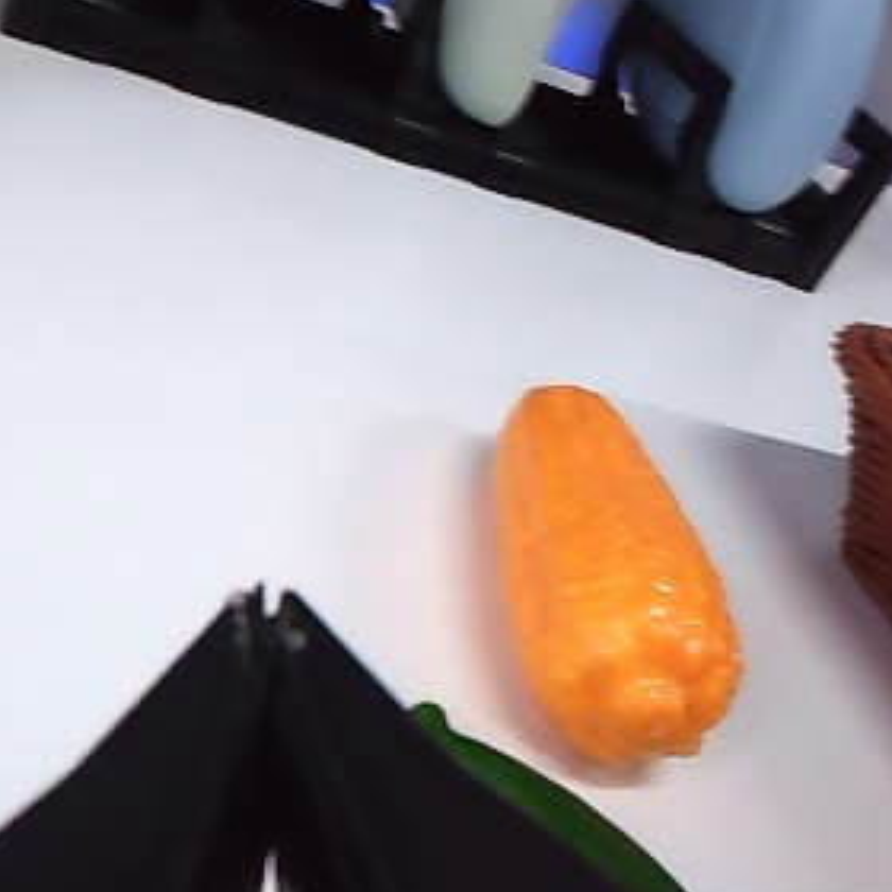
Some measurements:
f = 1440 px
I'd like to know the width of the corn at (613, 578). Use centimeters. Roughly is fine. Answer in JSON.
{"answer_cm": 5}
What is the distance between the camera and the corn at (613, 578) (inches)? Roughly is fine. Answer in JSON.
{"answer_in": 13}
